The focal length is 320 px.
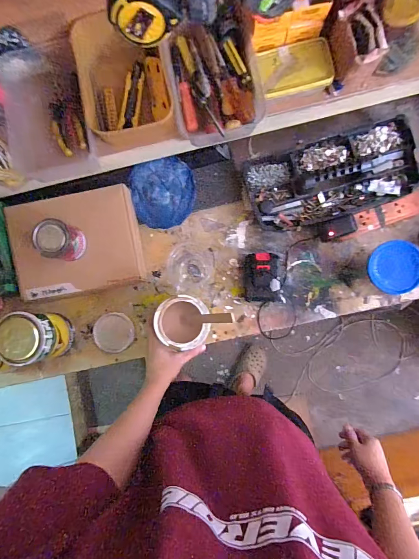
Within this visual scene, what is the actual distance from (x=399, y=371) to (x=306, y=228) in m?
0.99

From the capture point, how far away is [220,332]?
0.71 meters

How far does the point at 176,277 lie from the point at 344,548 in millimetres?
561

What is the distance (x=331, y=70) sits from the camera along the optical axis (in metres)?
0.58

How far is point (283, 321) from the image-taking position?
713 millimetres

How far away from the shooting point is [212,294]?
0.73 m

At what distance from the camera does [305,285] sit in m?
0.72

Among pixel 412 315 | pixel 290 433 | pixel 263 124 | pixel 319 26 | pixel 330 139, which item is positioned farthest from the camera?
pixel 412 315

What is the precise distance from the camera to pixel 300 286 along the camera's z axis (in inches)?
28.49

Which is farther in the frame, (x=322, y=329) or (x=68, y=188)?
(x=322, y=329)

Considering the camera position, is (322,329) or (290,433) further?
(322,329)

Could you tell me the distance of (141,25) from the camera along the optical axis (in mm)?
355

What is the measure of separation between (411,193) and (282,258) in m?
0.30

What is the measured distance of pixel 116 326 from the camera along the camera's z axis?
72.6 centimetres

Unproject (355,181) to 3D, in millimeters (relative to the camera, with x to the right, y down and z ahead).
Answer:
(312, -205, 709)

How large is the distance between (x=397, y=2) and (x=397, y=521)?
792mm

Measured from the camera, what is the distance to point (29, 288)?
674mm

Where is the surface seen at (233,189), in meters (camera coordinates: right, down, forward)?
(0.054, -0.202, 0.752)

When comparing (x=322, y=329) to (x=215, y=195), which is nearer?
(x=215, y=195)

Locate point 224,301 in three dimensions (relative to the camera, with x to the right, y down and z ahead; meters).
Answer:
(0.035, 0.053, 0.725)

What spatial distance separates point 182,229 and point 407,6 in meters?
0.52

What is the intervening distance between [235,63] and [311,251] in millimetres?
389

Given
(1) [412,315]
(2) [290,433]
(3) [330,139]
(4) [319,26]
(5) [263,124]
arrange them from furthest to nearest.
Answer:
(1) [412,315] > (3) [330,139] > (5) [263,124] > (4) [319,26] > (2) [290,433]
